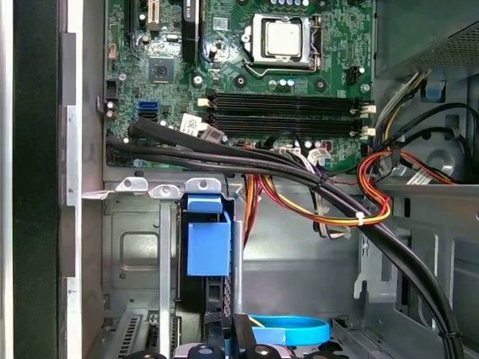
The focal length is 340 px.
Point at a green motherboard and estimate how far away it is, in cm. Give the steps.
Pixel: (135, 57)
Edge pixels: (106, 61), (371, 61)
Size in the image = 371 - 106 = 265 px
True size ≈ 24.4 cm
Depth = focal length · true size / size in the image = 340 · 24.4 / 265 = 31.3 cm
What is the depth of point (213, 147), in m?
0.23
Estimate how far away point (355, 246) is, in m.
0.34
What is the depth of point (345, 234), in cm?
29.6
